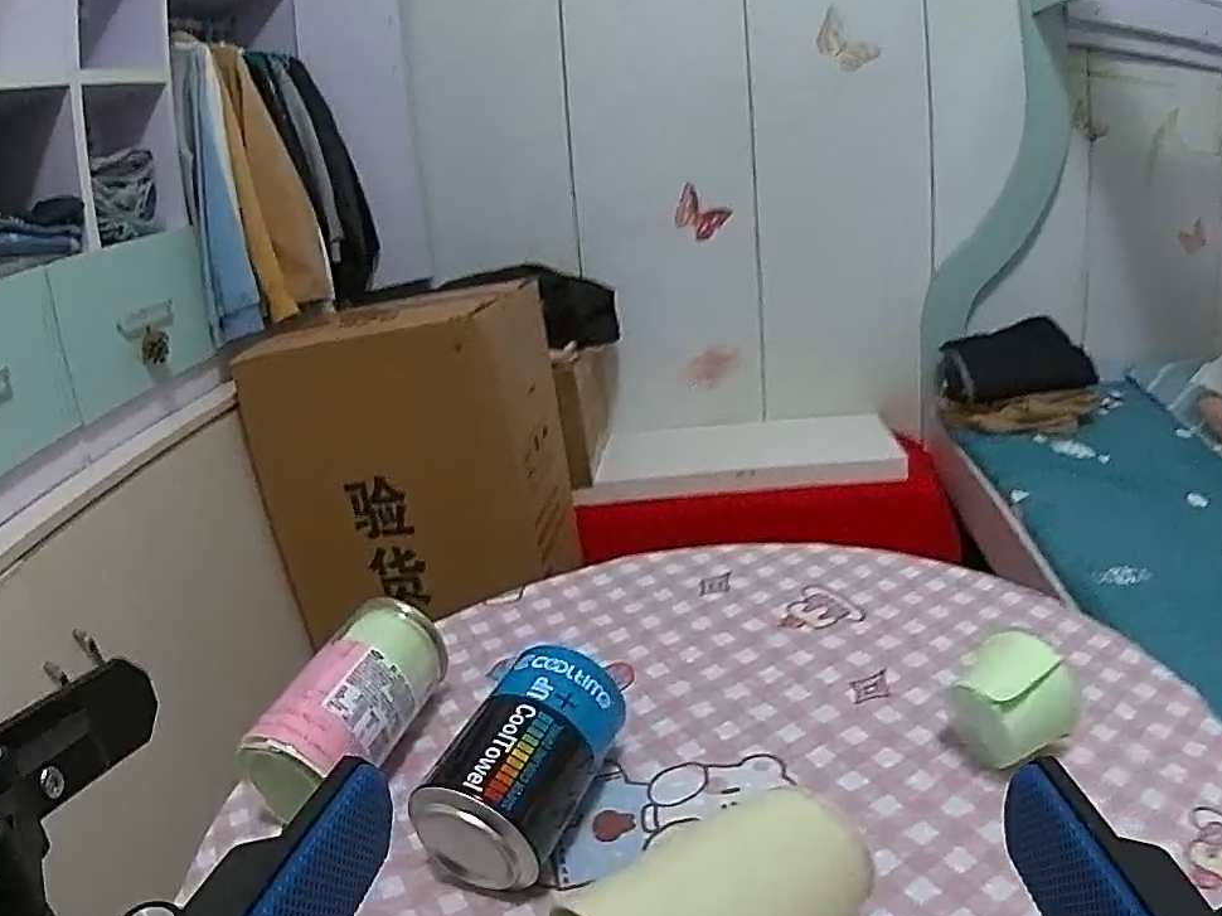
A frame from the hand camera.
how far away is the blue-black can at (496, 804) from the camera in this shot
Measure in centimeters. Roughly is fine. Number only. 29
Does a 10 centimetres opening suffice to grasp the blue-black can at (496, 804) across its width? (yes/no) Yes.
